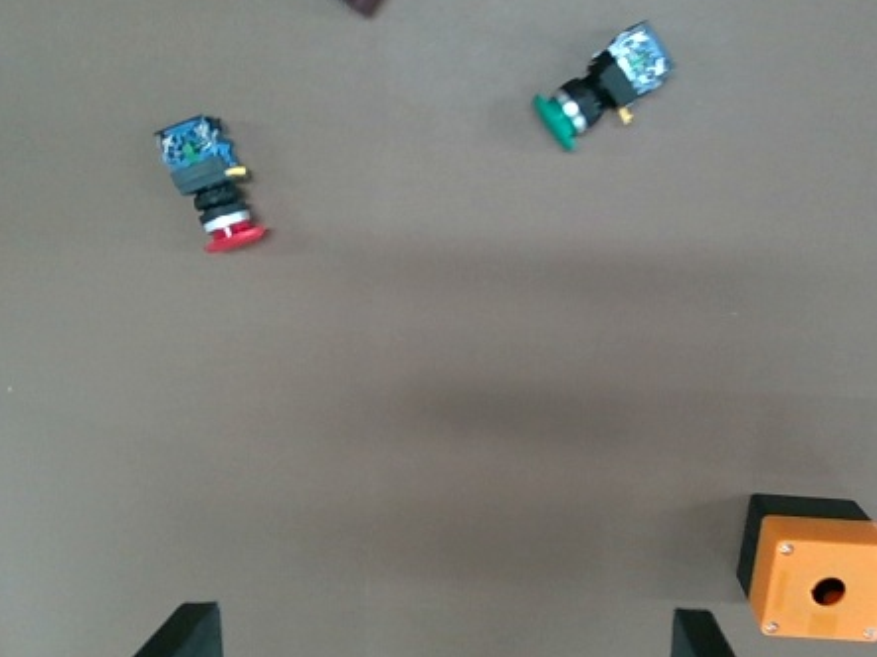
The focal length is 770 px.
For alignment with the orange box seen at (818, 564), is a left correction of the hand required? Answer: No.
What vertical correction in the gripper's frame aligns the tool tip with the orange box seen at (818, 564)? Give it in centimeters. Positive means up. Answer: -11.6
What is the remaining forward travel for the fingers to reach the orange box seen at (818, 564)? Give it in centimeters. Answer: 30.7
